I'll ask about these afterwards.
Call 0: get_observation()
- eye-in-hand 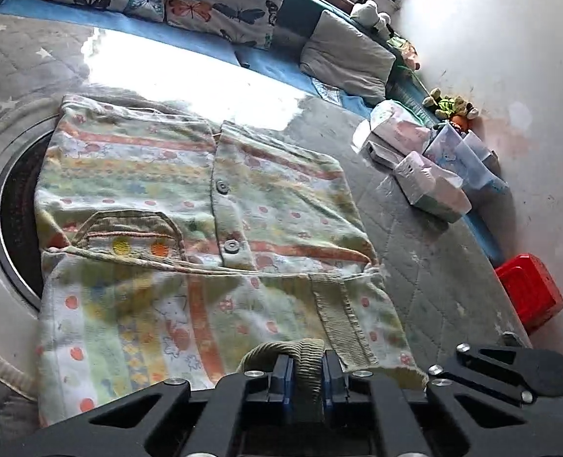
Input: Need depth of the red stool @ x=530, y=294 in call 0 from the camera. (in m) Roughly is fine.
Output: 1.2m.
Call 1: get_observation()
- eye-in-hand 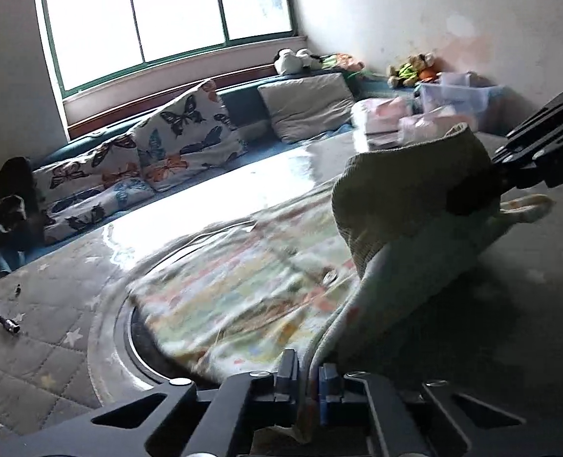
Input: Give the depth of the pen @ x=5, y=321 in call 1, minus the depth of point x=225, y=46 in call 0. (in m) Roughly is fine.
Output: -1.2m.
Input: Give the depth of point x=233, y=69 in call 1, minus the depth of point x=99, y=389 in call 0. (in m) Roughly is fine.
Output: 2.5m.
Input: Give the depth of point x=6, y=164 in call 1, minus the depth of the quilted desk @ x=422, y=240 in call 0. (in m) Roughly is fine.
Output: 1.0m.
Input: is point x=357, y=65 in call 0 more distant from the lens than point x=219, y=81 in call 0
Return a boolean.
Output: True
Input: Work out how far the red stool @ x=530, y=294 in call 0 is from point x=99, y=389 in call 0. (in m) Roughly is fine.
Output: 1.6m.
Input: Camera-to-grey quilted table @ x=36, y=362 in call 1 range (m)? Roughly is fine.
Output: 0.3m.
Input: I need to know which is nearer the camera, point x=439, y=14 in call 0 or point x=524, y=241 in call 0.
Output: Point x=524, y=241 in call 0.
